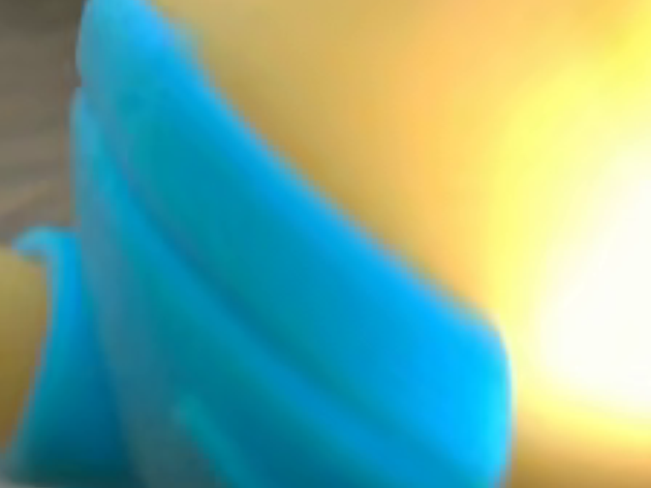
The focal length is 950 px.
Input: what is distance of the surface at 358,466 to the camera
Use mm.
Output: 65 mm
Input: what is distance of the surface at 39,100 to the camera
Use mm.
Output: 302 mm
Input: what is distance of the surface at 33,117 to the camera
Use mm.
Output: 302 mm
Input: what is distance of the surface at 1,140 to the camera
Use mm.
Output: 300 mm
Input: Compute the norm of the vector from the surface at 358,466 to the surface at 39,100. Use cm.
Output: 26.3 cm
